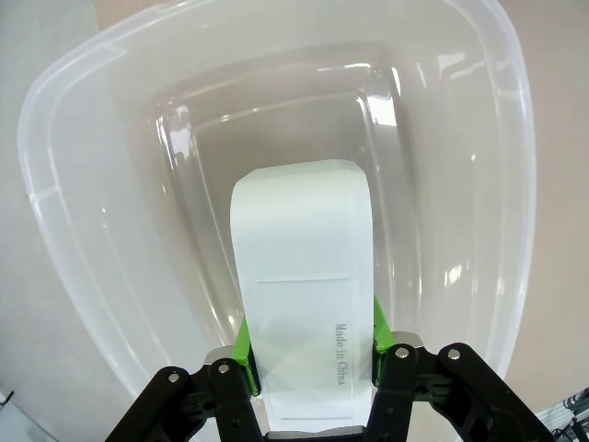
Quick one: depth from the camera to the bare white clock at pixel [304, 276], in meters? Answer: It's roughly 0.110 meters from the lens.
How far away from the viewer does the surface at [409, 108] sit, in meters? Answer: 0.188 meters from the camera.
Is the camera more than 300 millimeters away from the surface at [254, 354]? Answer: No
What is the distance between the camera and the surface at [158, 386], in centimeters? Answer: The depth is 9.5 centimeters.
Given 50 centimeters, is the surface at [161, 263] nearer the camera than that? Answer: Yes
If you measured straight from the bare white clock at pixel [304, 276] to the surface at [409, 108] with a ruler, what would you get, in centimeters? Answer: It comes to 13.6 centimeters.
